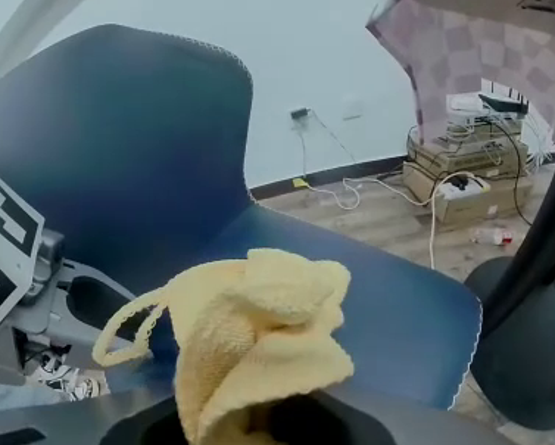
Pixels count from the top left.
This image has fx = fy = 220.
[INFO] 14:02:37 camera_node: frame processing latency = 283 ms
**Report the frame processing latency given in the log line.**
The frame processing latency is 283 ms.

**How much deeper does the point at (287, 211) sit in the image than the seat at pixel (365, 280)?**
899mm.

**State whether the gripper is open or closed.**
Closed on the yellow cloth, it seems

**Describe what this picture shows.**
A gripper at the bottom edge is at a yellow cloth with a loop, in front of a dark blue chair, with cardboard boxes and cables on a wood-look floor behind it.

